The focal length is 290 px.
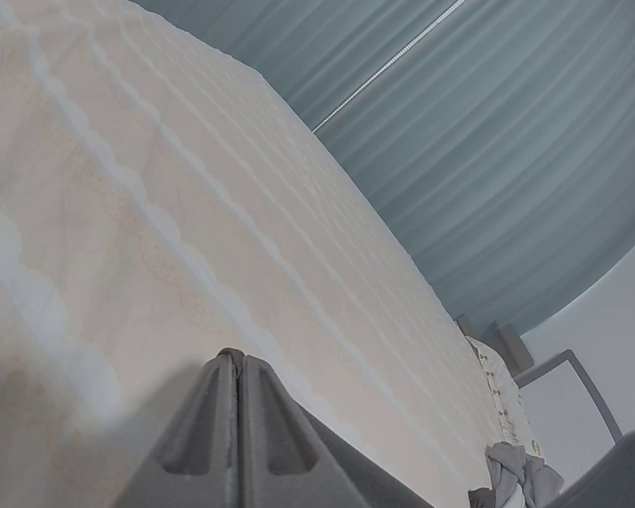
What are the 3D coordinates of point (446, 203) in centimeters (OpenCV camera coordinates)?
(62.0, -22.2, 136.5)

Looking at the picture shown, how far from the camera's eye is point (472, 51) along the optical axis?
1.069 meters

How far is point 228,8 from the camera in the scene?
106.2cm

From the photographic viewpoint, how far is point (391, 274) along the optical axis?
59.9 centimetres

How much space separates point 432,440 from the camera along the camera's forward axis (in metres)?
0.297

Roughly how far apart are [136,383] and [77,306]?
0.034 m

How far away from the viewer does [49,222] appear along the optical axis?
7.9 centimetres

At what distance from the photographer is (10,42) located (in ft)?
0.262

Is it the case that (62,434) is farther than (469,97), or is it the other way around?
(469,97)

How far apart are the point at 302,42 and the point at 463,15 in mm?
752

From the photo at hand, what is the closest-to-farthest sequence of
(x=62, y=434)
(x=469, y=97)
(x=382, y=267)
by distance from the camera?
(x=62, y=434)
(x=382, y=267)
(x=469, y=97)

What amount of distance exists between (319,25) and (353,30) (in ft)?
0.508

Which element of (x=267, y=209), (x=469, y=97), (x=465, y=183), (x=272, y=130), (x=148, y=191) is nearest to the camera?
(x=148, y=191)

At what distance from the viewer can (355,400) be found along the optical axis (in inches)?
8.12

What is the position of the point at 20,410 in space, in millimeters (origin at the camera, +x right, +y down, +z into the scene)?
(-76, 48, 47)

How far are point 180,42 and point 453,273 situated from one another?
5.120 feet

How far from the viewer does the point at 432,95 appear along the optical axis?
1169 millimetres

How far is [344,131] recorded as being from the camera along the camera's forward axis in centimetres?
125.8

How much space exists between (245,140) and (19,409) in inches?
13.36

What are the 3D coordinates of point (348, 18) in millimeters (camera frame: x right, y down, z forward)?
(201, -1023, 1058)

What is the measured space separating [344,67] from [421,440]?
4.364ft

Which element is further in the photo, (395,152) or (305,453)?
(395,152)
